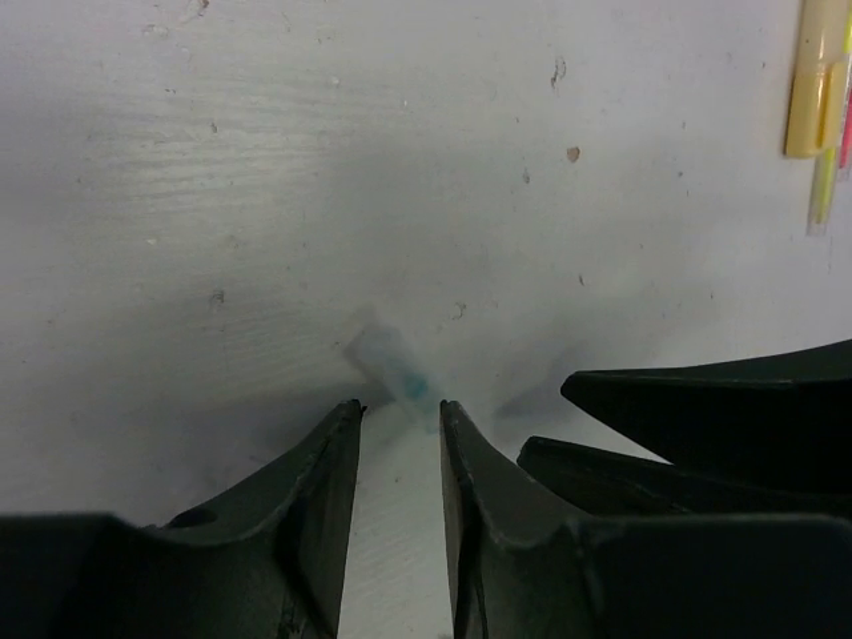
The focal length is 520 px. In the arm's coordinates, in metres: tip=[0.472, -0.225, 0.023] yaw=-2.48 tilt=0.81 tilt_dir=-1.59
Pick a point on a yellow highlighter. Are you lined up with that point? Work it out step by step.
Yellow highlighter: at (820, 59)
Where the gripper would land, going straight down: (385, 395)
Error right in the picture ≈ 0.245 m
Error up in the picture ≈ 0.129 m
Picture right, in the arm's axes = (cos(yaw), sin(yaw)) = (cos(-2.48), sin(-2.48)) = (-0.789, -0.614)
Picture up, in the arm's axes = (-sin(yaw), cos(yaw)) = (0.614, -0.789)
Move = error right × picture right + error up × picture up = 0.245 × (-0.789, -0.614) + 0.129 × (0.614, -0.789) = (-0.114, -0.252) m
New position = tip + move = (0.472, -0.225) + (-0.114, -0.252) = (0.358, -0.477) m
Distance to move = √((-0.114)² + (-0.252)²) = 0.277 m
Lined up (within 0.02 m)? 0.277 ≥ 0.02, so no
